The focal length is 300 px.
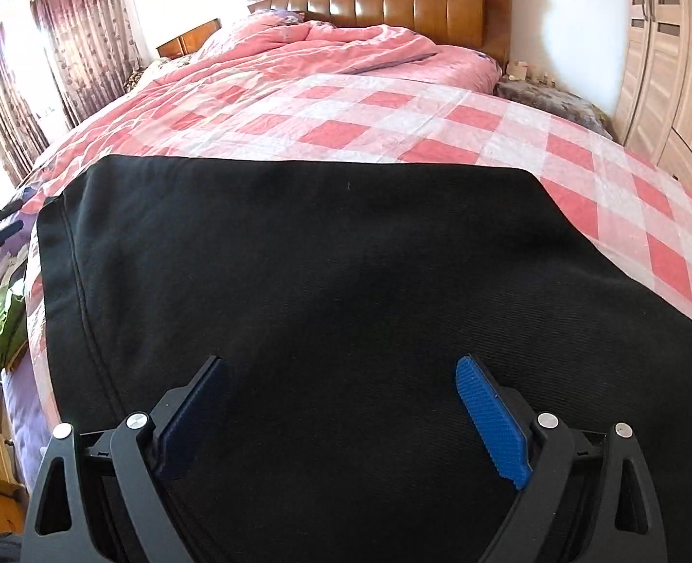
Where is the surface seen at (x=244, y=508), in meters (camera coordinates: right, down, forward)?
(-0.041, 0.092, 0.090)

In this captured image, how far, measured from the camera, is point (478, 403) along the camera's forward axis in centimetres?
9.1

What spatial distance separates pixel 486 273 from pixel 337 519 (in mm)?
128

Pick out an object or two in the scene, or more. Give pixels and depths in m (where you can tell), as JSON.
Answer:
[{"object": "black pants", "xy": [318, 272], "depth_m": 0.155}, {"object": "pale wardrobe", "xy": [672, 67]}, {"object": "pink-and-white checked bedcover", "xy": [391, 116], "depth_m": 0.279}]

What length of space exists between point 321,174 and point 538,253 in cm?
14.8

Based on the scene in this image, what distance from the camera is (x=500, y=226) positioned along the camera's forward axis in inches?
5.68

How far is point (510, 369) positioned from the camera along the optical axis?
4.21 inches

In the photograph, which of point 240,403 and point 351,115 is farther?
point 351,115

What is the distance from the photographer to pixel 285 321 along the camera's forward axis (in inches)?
5.54

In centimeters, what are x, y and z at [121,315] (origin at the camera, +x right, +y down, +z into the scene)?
(-15.3, 2.4, 16.1)

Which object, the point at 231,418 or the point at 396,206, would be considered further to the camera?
the point at 396,206

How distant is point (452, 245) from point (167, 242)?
19.6 cm

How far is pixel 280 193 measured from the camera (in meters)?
0.200

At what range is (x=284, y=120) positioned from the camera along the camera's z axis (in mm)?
312

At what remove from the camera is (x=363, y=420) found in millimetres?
109

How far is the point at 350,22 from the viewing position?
3.997ft

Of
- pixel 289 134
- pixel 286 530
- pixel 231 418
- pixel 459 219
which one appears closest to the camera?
pixel 286 530

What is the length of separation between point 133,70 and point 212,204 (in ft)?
14.841
